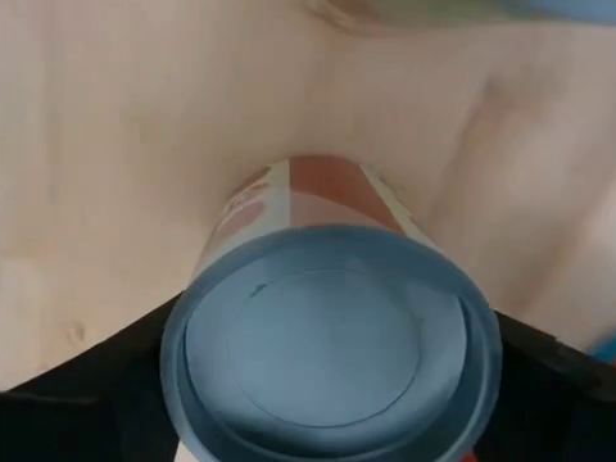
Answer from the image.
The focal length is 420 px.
**how far away is the red-and-cream can @ column 325, row 336 from the camera in this shot
Roughly is fine.**
~8 cm

**If I drew a straight line from the spot at pixel column 497, row 82 to the spot at pixel column 184, row 93, how long would it be? Roughly is fine.**
~8 cm

**how far away is the spot at pixel column 408, row 440 from the camera in this shot
Roughly is fine.**
~9 cm

**how far away is the spot at pixel column 25, row 259 from the camera in this shot
Roughly is fine.**
~12 cm

